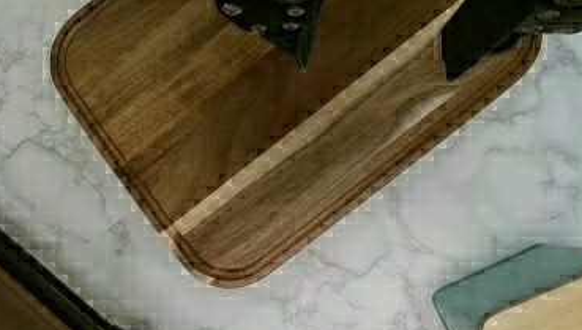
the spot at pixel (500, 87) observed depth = 0.44m
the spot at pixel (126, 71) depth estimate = 0.46m
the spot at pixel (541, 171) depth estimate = 0.44m
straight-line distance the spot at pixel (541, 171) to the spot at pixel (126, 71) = 0.39m
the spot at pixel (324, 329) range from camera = 0.44m
